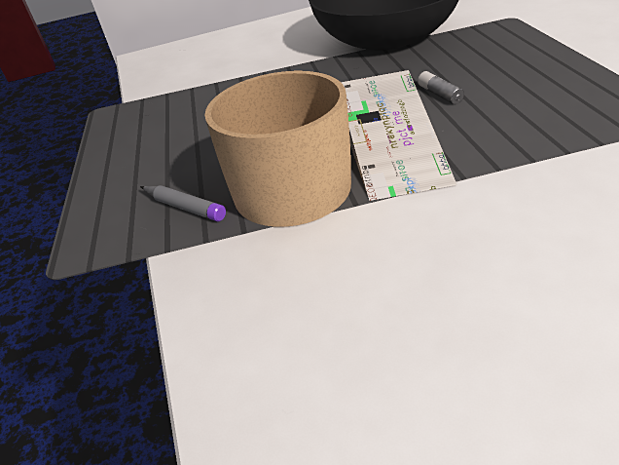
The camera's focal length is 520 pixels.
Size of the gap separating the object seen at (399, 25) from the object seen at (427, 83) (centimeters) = 6.4cm
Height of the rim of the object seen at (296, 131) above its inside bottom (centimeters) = 6.8cm
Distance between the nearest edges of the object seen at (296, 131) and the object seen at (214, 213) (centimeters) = 0.8cm
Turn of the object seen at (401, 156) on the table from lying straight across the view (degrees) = 84°
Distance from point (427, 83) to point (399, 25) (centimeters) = 8.1cm
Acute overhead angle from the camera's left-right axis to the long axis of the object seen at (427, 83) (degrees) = 64°
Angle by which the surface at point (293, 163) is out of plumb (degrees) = 1°
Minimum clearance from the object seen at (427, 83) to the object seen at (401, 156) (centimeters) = 2.4cm
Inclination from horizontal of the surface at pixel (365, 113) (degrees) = 13°
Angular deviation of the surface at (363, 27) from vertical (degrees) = 21°
